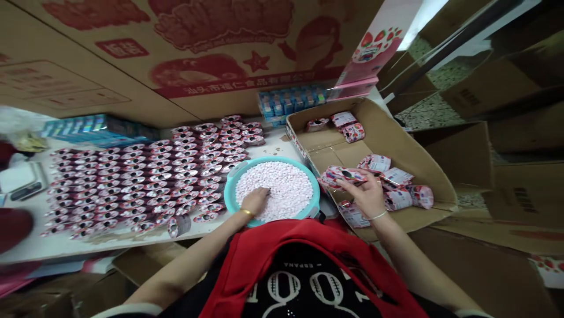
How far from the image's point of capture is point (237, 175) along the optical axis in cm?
48.1

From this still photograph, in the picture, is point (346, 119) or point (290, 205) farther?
point (346, 119)

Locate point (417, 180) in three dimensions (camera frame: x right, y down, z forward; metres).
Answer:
(0.466, 0.095, 0.469)

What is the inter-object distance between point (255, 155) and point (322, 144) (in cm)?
29.2

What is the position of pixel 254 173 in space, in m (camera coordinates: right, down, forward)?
(-0.095, 0.071, 0.500)

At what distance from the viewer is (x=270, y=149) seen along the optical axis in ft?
1.976

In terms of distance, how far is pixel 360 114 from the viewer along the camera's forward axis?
0.532m

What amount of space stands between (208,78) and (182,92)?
0.118 metres

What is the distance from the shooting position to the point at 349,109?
0.531m

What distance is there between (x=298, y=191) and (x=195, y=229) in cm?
45.4

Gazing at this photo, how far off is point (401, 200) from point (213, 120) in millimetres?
829

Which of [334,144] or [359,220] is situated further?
[334,144]

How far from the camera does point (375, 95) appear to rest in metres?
0.638

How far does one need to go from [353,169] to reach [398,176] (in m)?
0.273

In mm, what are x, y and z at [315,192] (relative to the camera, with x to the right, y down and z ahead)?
(112, 143, 441)

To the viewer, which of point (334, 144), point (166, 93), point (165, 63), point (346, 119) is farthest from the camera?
point (334, 144)

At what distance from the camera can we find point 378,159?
0.493 metres

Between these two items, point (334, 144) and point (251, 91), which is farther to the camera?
point (334, 144)

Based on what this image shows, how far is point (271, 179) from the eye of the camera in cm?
49.1

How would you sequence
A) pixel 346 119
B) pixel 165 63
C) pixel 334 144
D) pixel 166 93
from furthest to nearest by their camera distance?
pixel 334 144
pixel 346 119
pixel 166 93
pixel 165 63

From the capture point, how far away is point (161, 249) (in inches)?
37.41

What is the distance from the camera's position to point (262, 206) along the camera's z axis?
1.397 feet

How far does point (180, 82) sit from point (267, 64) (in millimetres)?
237
